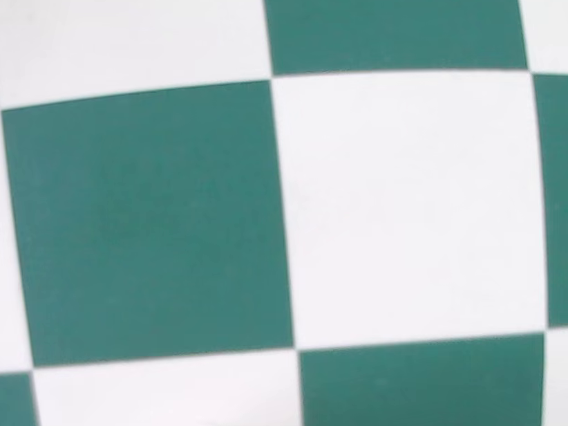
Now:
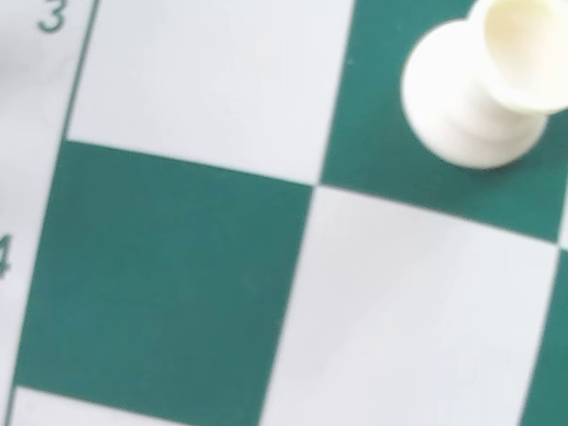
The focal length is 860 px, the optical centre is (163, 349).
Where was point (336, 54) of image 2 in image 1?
out of view
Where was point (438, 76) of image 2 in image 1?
out of view
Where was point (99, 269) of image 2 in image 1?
out of view
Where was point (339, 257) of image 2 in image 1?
out of view
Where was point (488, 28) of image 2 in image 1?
out of view
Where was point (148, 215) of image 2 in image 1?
out of view
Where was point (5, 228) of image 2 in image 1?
out of view
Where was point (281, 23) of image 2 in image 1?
out of view
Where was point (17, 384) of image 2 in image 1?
out of view
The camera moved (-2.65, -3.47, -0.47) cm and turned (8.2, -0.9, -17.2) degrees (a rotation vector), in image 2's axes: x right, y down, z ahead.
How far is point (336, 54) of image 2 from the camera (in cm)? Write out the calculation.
In image 1: out of view, so can't triangulate
Depth ≈ 11.5 cm
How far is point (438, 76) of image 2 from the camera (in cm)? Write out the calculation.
In image 1: out of view, so can't triangulate
Depth ≈ 10.0 cm
